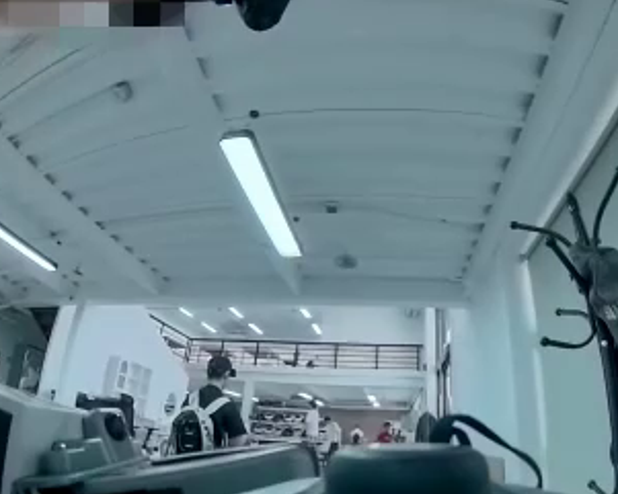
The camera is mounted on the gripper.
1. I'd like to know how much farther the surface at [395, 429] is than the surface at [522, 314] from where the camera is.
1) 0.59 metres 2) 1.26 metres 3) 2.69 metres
2
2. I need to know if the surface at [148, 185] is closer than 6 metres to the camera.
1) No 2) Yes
2
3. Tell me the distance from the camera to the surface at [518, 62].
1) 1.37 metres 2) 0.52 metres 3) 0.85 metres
1
